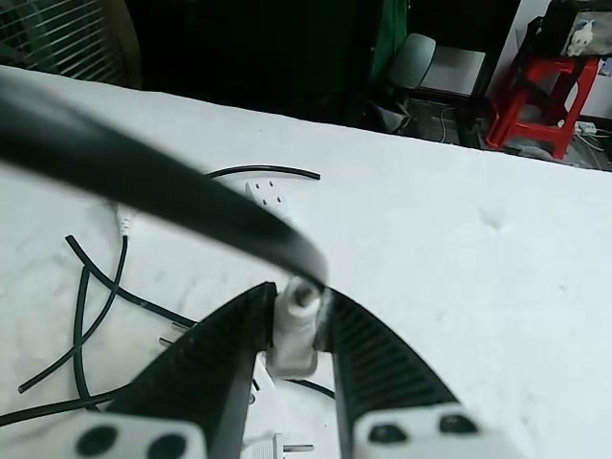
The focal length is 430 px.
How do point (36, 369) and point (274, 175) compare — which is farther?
point (274, 175)

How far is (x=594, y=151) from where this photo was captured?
2.002 m

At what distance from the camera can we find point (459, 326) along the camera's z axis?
11.92 inches

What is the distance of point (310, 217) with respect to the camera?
0.371 meters

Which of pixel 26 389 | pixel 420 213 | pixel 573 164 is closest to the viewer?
pixel 26 389

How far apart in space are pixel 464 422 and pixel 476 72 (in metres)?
2.215

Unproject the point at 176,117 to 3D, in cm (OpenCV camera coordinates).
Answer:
(-15.0, -12.2, 46.8)

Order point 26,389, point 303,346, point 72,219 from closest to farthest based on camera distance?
1. point 303,346
2. point 26,389
3. point 72,219

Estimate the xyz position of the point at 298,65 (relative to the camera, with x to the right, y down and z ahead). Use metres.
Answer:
(-0.026, -0.268, 0.704)

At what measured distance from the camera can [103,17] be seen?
105.1 centimetres

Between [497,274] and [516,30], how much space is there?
179.2 centimetres

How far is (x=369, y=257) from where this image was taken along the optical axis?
343mm

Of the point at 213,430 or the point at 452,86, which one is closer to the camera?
the point at 213,430

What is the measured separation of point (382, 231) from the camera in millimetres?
367

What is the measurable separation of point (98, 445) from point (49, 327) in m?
0.239

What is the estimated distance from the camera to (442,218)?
388mm

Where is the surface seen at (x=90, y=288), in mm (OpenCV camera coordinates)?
(-153, 40, 295)

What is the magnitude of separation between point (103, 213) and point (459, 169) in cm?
33.8

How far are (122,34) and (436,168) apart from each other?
949mm

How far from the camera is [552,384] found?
0.277 meters

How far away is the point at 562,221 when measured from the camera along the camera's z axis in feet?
1.316

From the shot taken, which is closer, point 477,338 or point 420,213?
point 477,338

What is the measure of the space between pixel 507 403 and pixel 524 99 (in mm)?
1797
